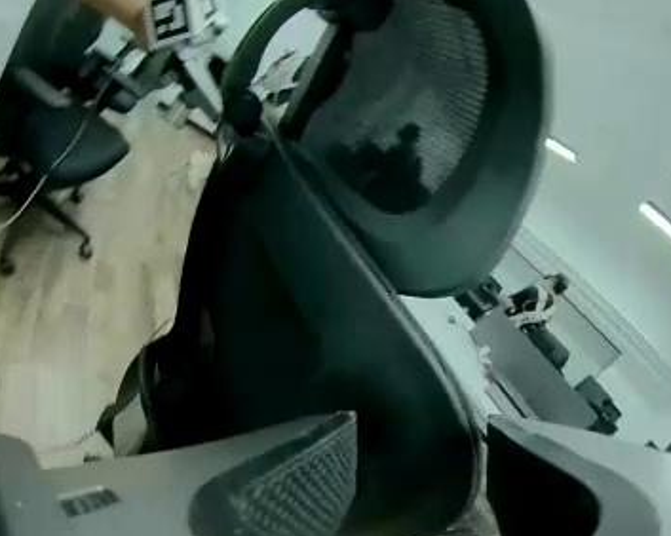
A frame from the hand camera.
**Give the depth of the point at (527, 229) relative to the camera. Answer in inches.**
The depth is 152 in.

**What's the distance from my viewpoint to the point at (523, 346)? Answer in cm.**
The camera is 128 cm from the point at (523, 346).

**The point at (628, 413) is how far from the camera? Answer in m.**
Looks like 2.32 m.

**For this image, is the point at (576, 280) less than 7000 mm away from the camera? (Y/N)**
Y

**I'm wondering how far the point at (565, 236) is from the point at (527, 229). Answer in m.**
About 0.63 m apart.

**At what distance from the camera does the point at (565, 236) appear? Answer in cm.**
Estimated at 338 cm.

